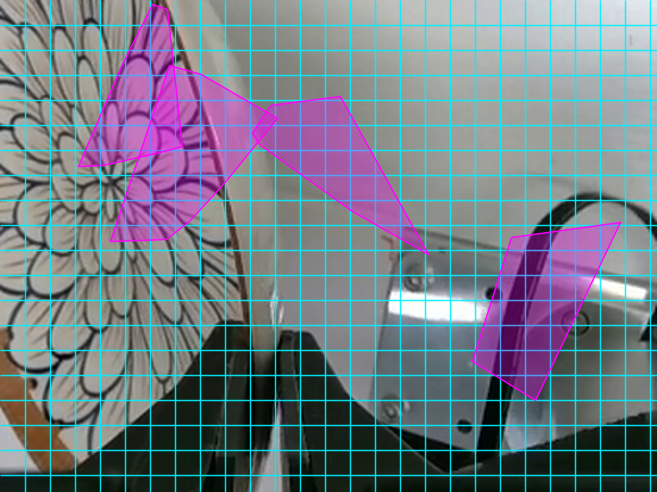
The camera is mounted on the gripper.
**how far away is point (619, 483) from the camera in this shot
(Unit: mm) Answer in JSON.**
{"answer_mm": 35}

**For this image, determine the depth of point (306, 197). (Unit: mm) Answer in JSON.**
{"answer_mm": 319}

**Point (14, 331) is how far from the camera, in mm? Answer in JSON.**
{"answer_mm": 258}

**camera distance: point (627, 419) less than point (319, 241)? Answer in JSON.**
{"answer": true}

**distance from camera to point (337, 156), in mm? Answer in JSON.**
{"answer_mm": 313}

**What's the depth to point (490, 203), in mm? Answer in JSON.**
{"answer_mm": 299}

